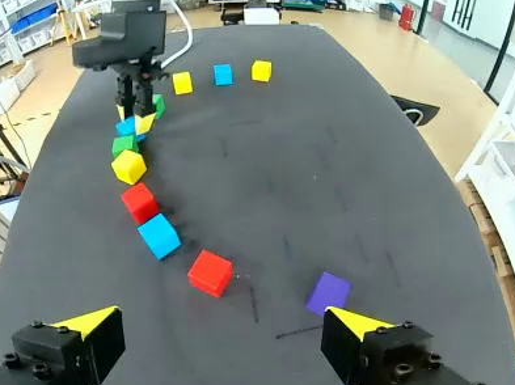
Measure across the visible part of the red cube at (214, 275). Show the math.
Actual span ~ 3.6 cm
Edge pixels: (193, 264), (228, 282)
Span in pixels = sqrt((228 - 193)**2 + (282 - 264)**2) = 39 px
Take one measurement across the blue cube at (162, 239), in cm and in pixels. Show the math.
Actual span ~ 3.9 cm
Edge pixels: (150, 221), (171, 252)
Span in pixels = sqrt((171 - 150)**2 + (252 - 221)**2) = 37 px
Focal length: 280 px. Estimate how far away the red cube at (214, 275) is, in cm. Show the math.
Distance = focal length * actual span / span in pixels = 280 * 3.6 / 39 = 25.8 cm
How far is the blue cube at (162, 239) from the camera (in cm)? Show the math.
Distance = focal length * actual span / span in pixels = 280 * 3.9 / 37 = 29.5 cm
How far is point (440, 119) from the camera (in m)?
1.621
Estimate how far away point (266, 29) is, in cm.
65.1
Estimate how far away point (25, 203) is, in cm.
34.1
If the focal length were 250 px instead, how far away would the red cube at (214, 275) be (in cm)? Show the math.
Distance = focal length * actual span / span in pixels = 250 * 3.6 / 39 = 23.1 cm
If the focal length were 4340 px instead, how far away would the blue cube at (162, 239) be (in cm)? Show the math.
Distance = focal length * actual span / span in pixels = 4340 * 3.9 / 37 = 457.5 cm
